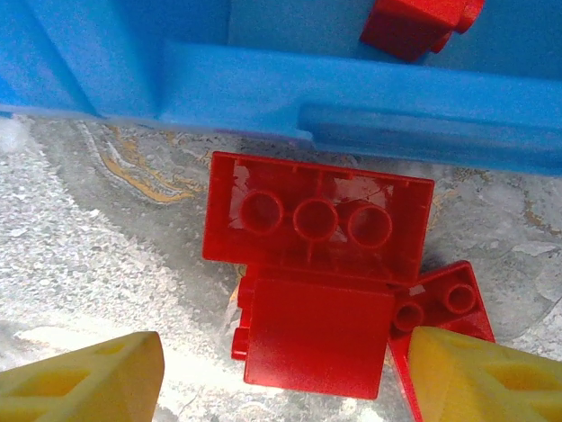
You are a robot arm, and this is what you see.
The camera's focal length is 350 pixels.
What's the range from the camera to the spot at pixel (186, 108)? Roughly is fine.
7 cm
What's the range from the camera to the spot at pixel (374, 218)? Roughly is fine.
10 cm
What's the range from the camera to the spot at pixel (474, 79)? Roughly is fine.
7 cm
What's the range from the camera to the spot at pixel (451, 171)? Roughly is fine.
12 cm
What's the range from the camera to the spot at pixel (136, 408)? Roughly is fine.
8 cm
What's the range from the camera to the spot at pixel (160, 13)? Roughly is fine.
6 cm
